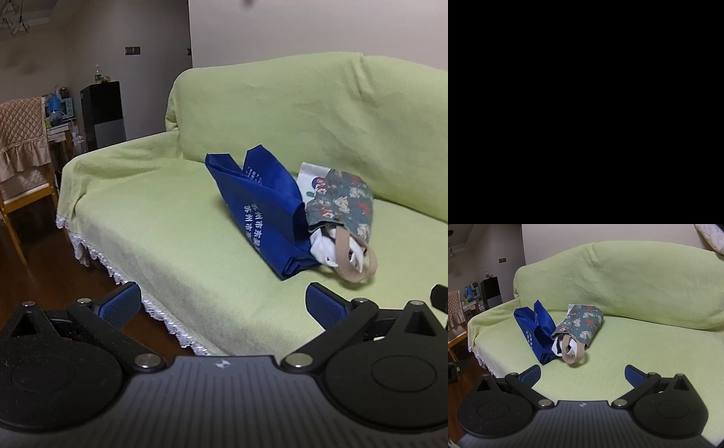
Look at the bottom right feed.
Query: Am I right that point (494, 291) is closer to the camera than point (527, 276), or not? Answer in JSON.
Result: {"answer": false}
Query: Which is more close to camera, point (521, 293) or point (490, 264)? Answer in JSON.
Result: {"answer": "point (521, 293)"}
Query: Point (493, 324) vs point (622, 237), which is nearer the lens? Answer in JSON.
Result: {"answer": "point (622, 237)"}
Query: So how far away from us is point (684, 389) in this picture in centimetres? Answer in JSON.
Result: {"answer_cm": 6.4}
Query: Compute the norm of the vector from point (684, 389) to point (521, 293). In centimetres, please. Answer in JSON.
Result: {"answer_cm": 101.9}
